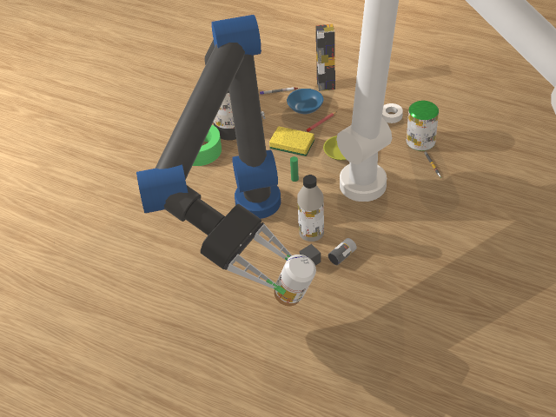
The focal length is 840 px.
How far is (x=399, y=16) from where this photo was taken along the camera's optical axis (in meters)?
2.554

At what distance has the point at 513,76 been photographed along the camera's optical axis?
2.325 metres

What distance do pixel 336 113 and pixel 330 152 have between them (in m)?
0.162

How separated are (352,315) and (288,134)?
58.1 cm

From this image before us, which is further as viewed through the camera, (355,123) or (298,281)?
(355,123)

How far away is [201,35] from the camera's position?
2540mm

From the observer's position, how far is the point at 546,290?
1.806 m

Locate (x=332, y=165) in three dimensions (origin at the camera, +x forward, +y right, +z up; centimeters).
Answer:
(211.2, 13.7, 10.8)

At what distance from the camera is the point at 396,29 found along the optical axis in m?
2.507

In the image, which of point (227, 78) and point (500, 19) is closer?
point (500, 19)

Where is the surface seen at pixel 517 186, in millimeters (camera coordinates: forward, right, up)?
(2028, 578, 53)

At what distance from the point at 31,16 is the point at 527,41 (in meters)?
1.785

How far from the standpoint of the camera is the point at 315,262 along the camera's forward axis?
188.1 cm

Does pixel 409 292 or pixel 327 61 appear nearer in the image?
pixel 409 292

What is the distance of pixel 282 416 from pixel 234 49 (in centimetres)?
75.1

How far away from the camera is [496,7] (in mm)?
1387

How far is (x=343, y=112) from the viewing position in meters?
2.254
